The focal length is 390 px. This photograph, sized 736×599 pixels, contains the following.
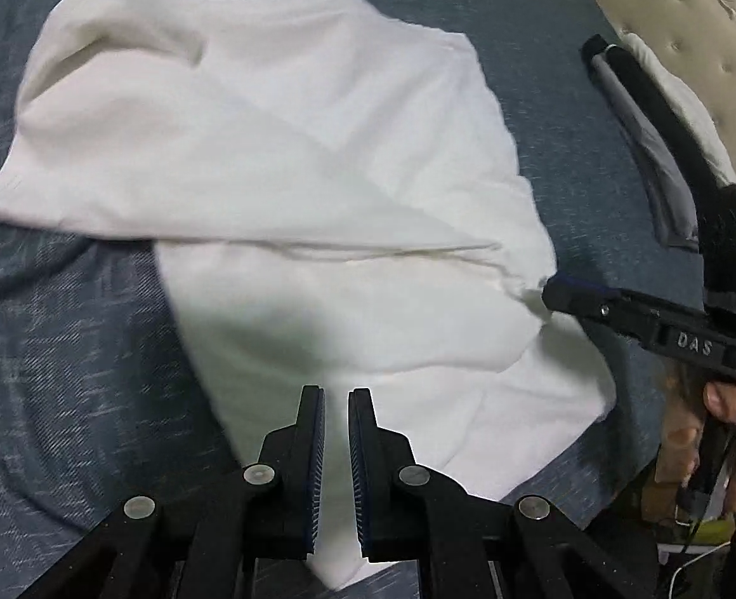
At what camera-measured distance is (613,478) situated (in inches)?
12.23

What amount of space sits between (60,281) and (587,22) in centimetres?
96.8

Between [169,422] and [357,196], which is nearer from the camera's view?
[169,422]

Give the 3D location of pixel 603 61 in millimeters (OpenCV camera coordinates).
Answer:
(419, -402, 488)

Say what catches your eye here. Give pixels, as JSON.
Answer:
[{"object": "cream tufted headboard", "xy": [714, 20]}, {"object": "white garment", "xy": [282, 179]}]

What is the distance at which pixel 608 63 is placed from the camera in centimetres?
48.5

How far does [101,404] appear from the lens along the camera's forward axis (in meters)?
0.147

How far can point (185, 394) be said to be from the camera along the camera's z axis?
0.169 metres

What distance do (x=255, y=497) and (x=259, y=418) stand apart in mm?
108

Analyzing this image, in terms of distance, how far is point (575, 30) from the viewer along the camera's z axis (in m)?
0.518

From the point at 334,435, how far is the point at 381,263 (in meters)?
0.093

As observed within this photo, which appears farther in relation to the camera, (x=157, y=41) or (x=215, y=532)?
(x=157, y=41)

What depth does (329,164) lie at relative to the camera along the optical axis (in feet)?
0.636

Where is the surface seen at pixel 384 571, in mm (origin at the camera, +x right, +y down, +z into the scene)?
(14, 173, 205)

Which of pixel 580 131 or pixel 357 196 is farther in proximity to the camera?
pixel 580 131

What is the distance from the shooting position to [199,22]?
182 mm

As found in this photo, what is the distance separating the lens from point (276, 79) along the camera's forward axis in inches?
8.38

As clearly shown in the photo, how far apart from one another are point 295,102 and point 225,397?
0.576ft
